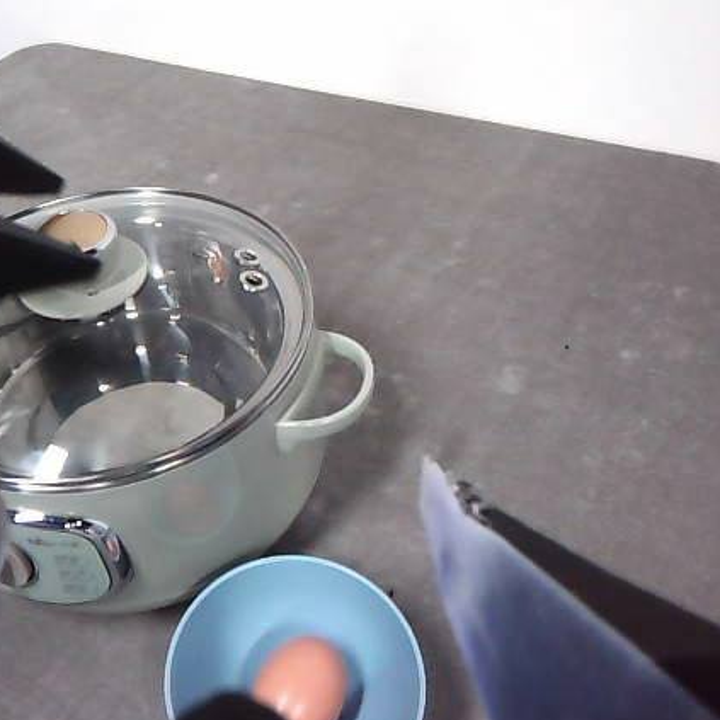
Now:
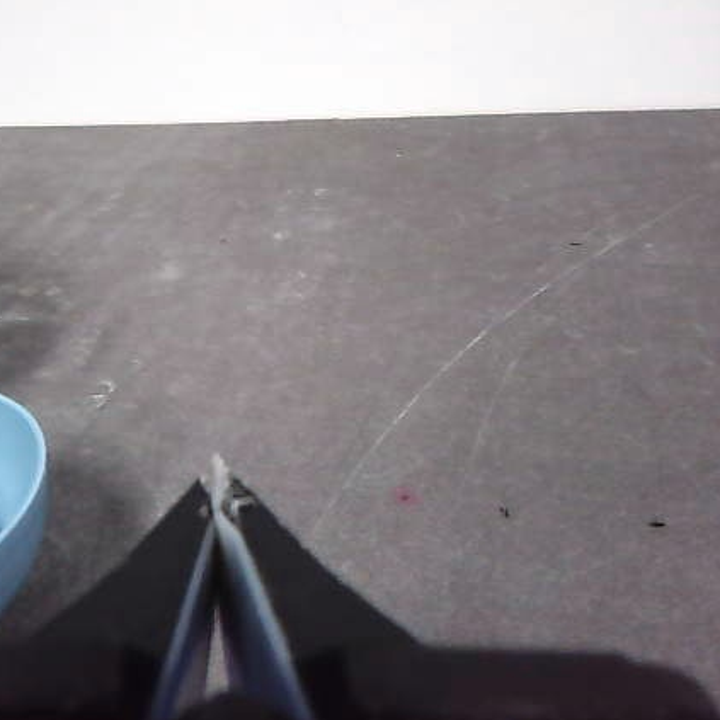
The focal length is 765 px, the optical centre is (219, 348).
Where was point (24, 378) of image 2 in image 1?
[373, 489]
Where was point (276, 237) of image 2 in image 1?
[624, 356]
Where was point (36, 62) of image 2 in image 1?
[398, 42]
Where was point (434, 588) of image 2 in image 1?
out of view
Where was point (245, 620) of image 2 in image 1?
on the gripper
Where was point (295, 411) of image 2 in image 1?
hidden
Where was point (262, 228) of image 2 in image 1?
[611, 338]
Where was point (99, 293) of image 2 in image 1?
[440, 393]
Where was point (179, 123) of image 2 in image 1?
[533, 128]
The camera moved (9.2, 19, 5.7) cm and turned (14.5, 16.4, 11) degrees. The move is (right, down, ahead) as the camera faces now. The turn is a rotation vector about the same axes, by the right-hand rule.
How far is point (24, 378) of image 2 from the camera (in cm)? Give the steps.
In image 1: (373, 489)
Lens distortion: small
Without the rotation = (373, 489) rotated by (-14.5, -16.4, -11) degrees = (200, 685)
Parallax in y = 685 - 378 = 307 px
Pixels from centre = 685 - 348 = 337 px
Depth = (focal length · move down - pixels from centre · move ahead) / parallax = (765 · 19 - 337 · 5.7) / 307 = (14535 - 1920.9) / 307 = 12614.1 / 307 = 41.1 cm
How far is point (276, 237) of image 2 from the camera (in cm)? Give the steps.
In image 1: (624, 356)
Lens distortion: small
Without the rotation = (624, 356) rotated by (-14.5, -16.4, -11) degrees = (393, 491)
Parallax in y = 491 - 237 = 254 px
Pixels from centre = 491 - 348 = 143 px
Depth = (focal length · move down - pixels from centre · move ahead) / parallax = (765 · 19 - 143 · 5.7) / 254 = (14535 - 815.1) / 254 = 13719.9 / 254 = 54.0 cm
